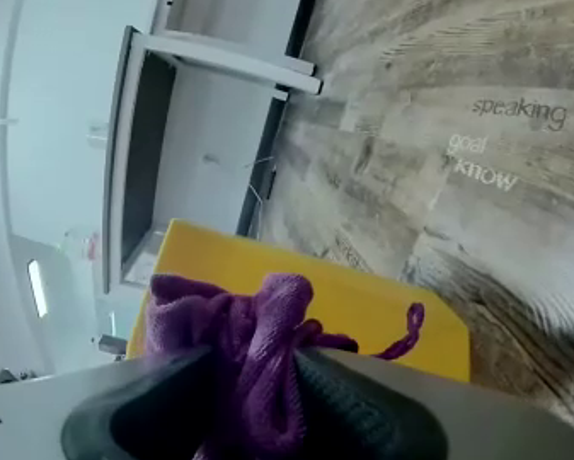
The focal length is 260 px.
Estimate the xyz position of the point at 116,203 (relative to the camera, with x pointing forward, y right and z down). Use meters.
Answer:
(0.940, -0.715, -0.109)

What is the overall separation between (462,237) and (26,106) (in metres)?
2.431

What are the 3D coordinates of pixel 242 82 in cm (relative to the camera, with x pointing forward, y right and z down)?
(146.1, -26.2, -92.9)

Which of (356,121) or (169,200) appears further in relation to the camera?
(169,200)

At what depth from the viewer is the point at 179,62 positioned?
1.263 m

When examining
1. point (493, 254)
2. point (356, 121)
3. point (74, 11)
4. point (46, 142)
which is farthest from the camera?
point (46, 142)

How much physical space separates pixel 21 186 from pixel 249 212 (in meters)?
1.905

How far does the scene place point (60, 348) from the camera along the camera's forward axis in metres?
2.543

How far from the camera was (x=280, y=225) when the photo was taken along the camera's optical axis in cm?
106.2

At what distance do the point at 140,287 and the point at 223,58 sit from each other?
1.094 meters

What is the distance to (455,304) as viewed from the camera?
25.5cm

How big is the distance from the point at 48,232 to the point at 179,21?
6.314ft

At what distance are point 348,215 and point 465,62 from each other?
341 mm

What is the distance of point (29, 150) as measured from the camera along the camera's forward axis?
4.363ft

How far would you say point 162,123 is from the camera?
1.375 meters

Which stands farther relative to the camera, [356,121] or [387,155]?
[356,121]

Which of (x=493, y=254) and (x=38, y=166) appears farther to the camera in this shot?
(x=38, y=166)

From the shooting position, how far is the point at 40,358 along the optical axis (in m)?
2.361

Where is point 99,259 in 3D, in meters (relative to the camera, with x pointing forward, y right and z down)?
(1.503, -1.289, 0.218)

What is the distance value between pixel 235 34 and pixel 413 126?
1.481 meters

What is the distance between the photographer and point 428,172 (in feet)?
1.089

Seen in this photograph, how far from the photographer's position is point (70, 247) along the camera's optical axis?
4.802 ft

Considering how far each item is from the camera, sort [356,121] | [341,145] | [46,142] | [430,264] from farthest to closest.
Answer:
[46,142], [341,145], [356,121], [430,264]
